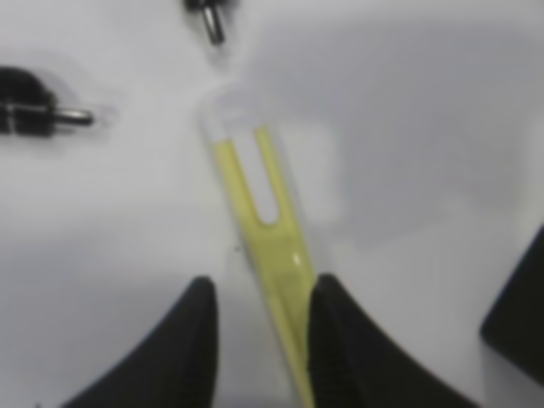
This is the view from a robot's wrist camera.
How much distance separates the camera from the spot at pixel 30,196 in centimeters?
12.4 centimeters
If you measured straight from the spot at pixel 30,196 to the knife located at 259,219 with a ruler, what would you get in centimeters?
6.0 centimeters
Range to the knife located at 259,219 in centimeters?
13.0 centimeters
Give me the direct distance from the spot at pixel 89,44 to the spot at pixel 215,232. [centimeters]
5.9 centimeters
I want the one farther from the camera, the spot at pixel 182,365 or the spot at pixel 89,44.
the spot at pixel 89,44
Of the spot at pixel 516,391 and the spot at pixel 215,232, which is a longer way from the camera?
the spot at pixel 516,391
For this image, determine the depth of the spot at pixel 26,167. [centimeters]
12.3 centimeters
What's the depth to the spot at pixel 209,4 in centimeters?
11.7 centimeters
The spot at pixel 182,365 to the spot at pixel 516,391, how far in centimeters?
14.5 centimeters
